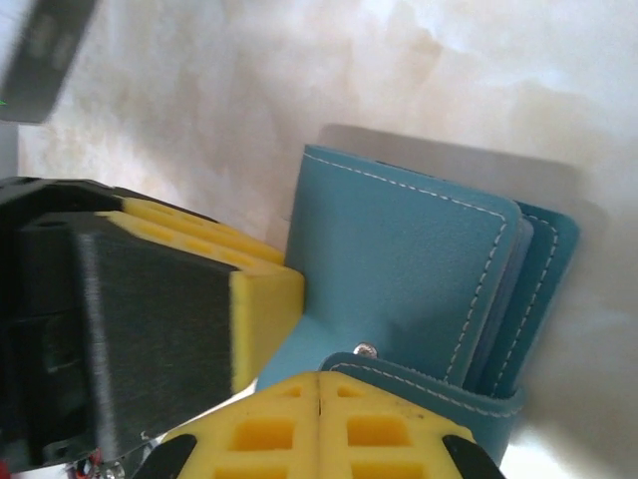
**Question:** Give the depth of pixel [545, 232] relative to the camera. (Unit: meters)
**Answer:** 0.088 meters

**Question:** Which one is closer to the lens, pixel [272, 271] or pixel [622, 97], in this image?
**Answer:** pixel [622, 97]

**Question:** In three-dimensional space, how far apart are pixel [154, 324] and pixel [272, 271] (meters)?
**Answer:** 0.035 meters

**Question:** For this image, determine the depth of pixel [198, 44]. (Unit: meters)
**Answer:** 0.182 meters

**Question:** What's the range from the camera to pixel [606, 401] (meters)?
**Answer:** 0.086 meters

